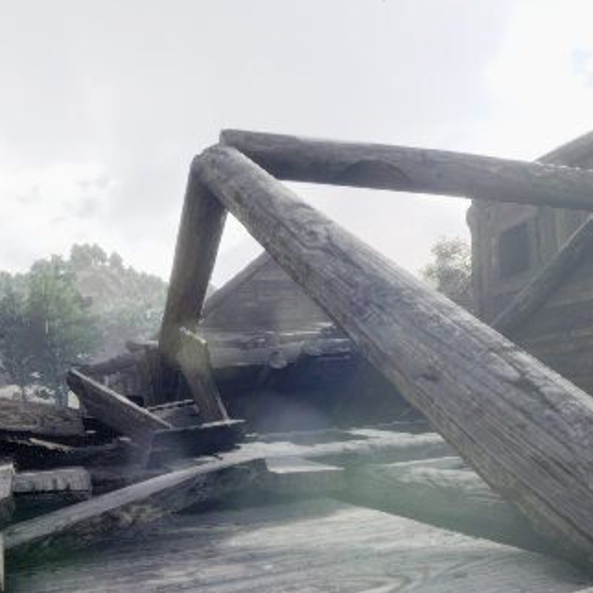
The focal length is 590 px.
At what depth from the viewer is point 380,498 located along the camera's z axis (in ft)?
10.3

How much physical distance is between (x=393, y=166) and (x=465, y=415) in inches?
186

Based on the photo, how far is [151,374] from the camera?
548cm

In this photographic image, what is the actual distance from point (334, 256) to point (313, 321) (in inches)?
731

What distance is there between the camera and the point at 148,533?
2493mm

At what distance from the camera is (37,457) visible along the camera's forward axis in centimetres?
367

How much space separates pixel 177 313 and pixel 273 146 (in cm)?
231

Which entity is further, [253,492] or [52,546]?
[253,492]

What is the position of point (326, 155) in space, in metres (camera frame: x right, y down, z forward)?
(0.27, -1.36, 6.29)

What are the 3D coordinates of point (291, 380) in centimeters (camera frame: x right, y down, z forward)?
(-9, 127, 855)

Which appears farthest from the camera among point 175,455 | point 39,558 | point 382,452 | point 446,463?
point 382,452

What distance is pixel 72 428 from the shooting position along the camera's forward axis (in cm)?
367

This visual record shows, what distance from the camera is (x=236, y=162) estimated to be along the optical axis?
17.0 ft

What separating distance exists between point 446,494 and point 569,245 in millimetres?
5956

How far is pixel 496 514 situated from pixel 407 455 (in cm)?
336

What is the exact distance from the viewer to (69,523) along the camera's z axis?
2110 mm

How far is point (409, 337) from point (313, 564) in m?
1.03

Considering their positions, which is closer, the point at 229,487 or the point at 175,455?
the point at 229,487

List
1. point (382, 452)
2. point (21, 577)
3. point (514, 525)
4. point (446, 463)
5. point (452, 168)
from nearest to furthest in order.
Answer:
point (21, 577) → point (514, 525) → point (446, 463) → point (382, 452) → point (452, 168)

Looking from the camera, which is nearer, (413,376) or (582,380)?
(413,376)

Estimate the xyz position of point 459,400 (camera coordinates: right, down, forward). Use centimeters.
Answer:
(58, 39, 217)

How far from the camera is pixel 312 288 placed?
336cm

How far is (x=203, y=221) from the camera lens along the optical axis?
247 inches
